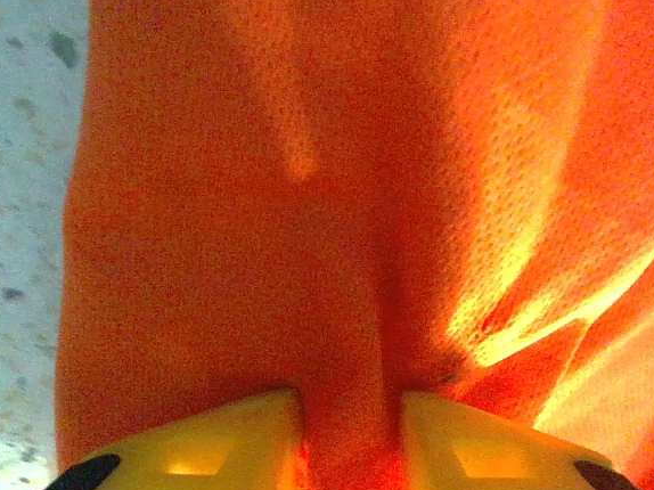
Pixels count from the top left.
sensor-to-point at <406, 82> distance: 6.5 centimetres.
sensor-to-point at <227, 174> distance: 6.8 centimetres.
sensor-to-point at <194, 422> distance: 7.5 centimetres.
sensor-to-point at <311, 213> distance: 7.2 centimetres.
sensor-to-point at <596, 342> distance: 9.0 centimetres.
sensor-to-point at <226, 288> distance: 7.4 centimetres.
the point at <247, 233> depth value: 7.1 centimetres.
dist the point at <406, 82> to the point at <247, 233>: 3.3 centimetres.
